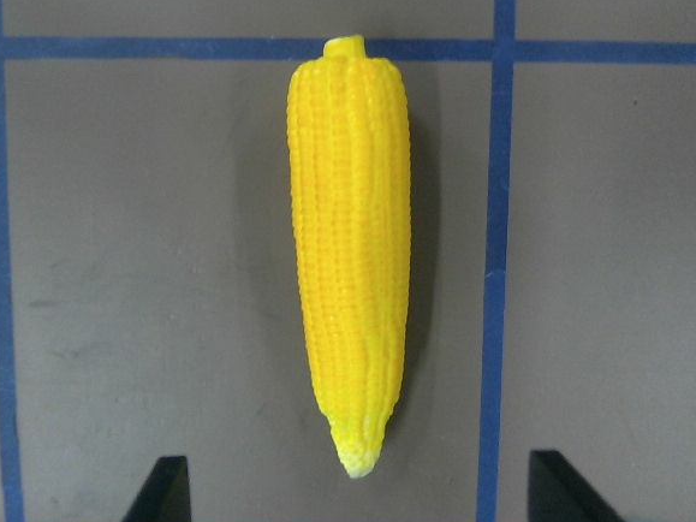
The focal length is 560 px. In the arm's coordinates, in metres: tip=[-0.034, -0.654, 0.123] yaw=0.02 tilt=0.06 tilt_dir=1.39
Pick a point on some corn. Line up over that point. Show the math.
Corn: at (348, 104)
Going straight down, the gripper lands at: (342, 396)
Gap right in the image ≈ 0.004 m
Gap up in the image ≈ 0.117 m
Image right, in the arm's axes = (cos(yaw), sin(yaw)) = (cos(0.02), sin(0.02)) = (1.000, 0.020)
Image up, in the arm's axes = (-sin(yaw), cos(yaw)) = (-0.020, 1.000)
Move = gap right · image right + gap up · image up = 0.004 · (1.000, 0.020) + 0.117 · (-0.020, 1.000) = (0.002, 0.117) m
Target = tip + move = (-0.034, -0.654) + (0.002, 0.117) = (-0.032, -0.537) m
Distance to move = √(0.002² + 0.117²) = 0.117 m
Already lined up (within 0.02 m)? 0.117 ≥ 0.02, so no
